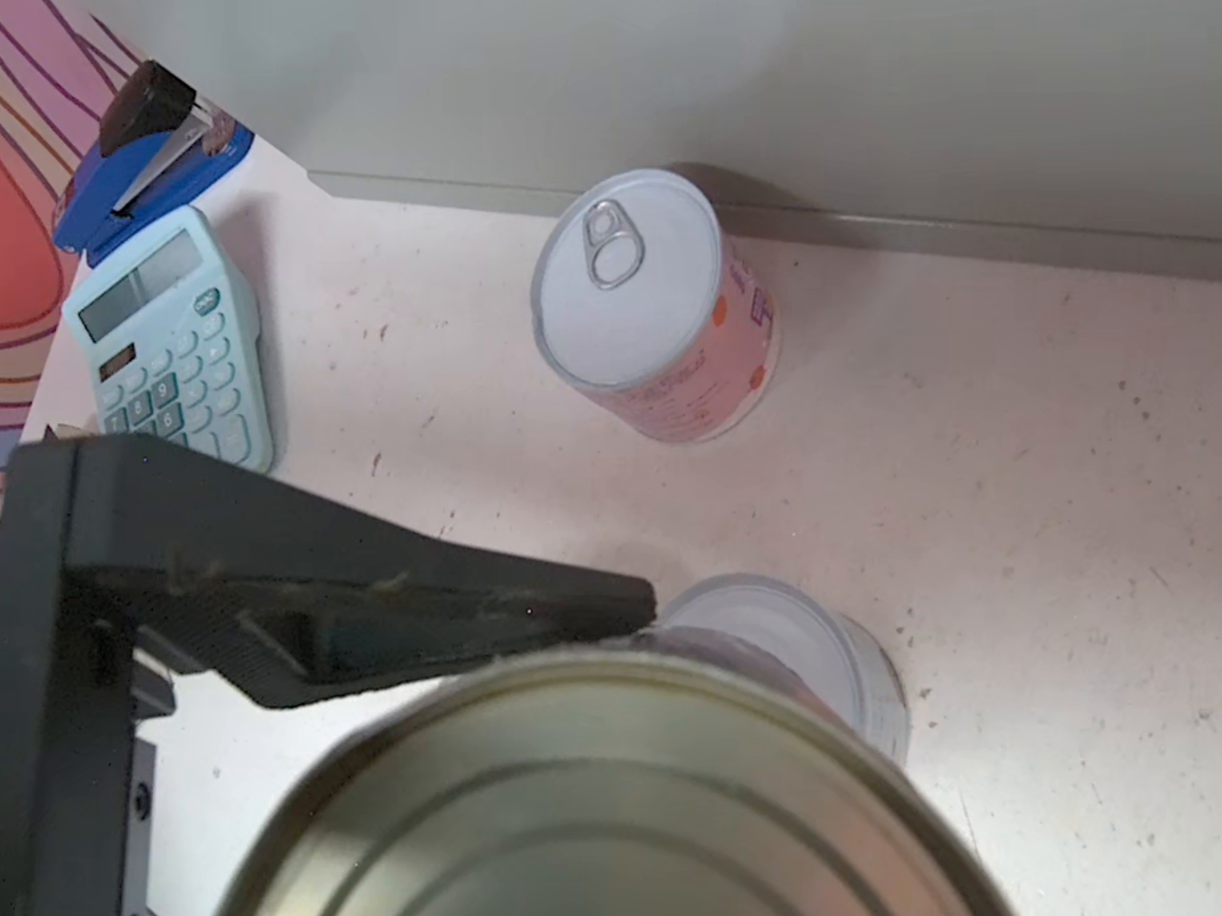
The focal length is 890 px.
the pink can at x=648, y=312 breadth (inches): 2.8
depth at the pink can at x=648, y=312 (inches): 11.8
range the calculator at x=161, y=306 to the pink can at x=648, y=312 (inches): 13.0
